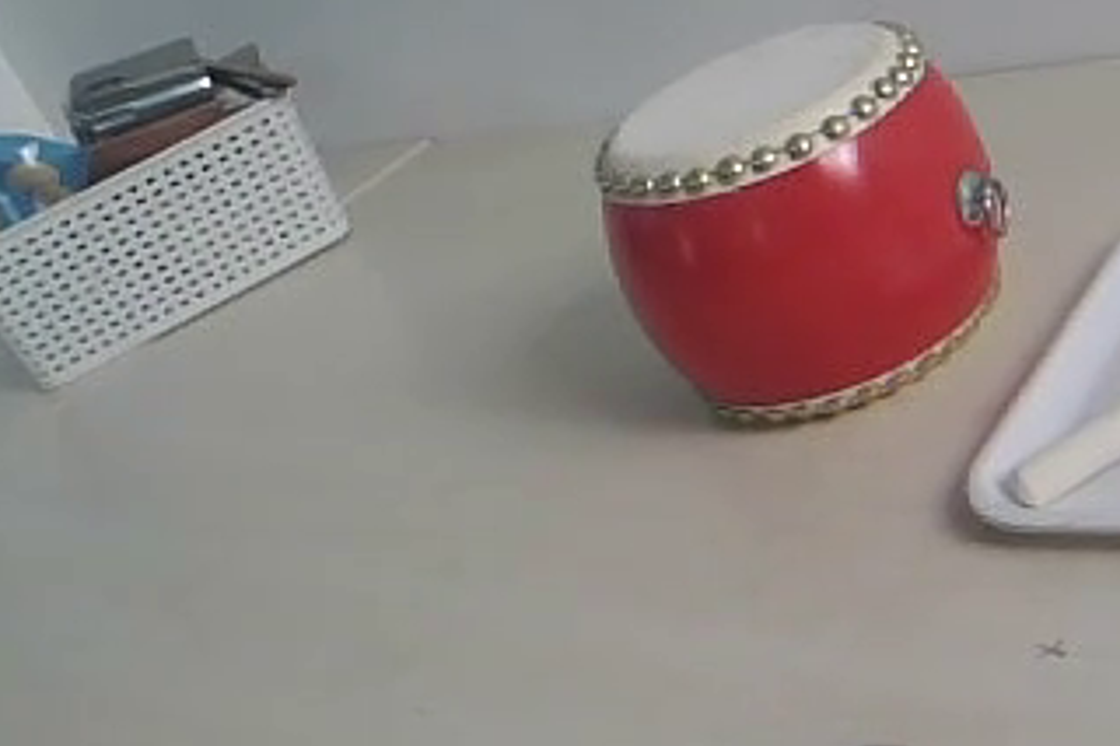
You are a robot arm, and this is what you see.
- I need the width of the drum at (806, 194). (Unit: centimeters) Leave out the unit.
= 13.6
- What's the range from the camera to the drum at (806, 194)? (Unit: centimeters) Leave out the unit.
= 56.5
